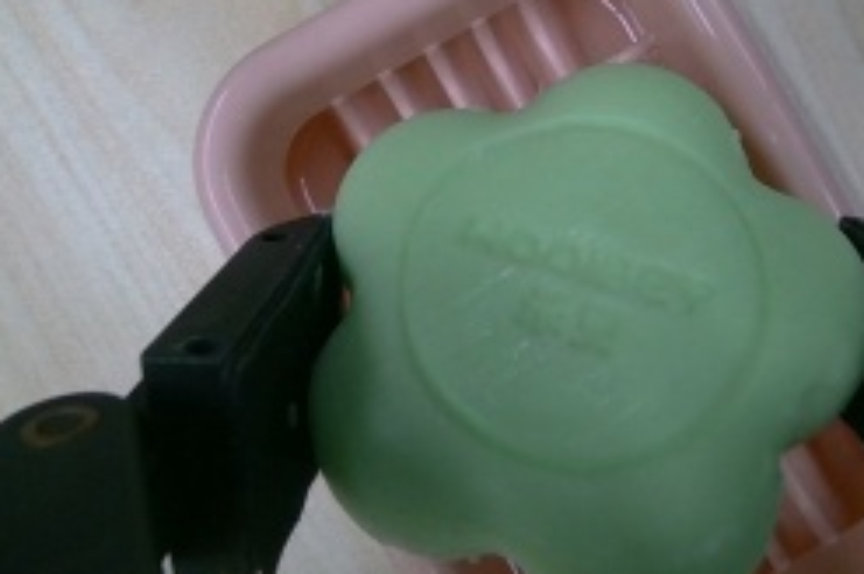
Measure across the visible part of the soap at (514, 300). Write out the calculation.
True size ≈ 5.4 cm
Edges: (335, 230), (820, 422)
Apparent size = √((820 − 335)² + (422 − 230)²) = 522 px
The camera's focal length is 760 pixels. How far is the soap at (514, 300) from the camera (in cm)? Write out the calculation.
Distance = focal length × true size ÷ apparent size = 760 × 5.4 ÷ 522 = 7.9 cm
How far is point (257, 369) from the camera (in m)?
0.069
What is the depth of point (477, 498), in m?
0.071
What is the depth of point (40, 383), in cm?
14.7
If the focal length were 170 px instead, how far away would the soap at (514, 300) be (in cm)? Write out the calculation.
Distance = focal length × true size ÷ apparent size = 170 × 5.4 ÷ 522 = 1.8 cm
